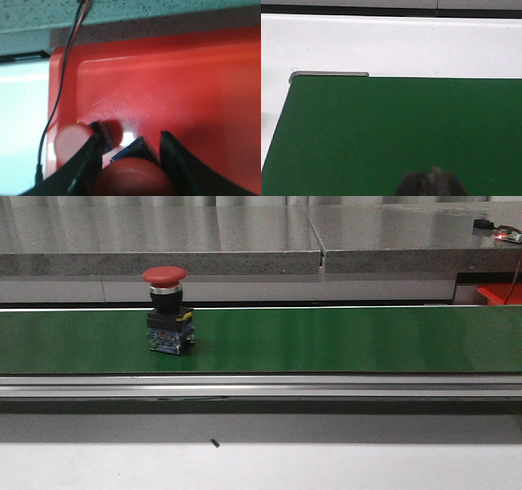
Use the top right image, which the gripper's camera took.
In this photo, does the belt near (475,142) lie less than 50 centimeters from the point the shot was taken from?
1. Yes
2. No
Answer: 1
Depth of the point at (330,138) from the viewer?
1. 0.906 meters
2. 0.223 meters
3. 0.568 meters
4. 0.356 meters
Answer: 4
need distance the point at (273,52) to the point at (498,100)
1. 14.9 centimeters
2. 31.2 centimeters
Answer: 2
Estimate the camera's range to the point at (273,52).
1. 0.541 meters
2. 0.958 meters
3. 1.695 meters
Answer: 1
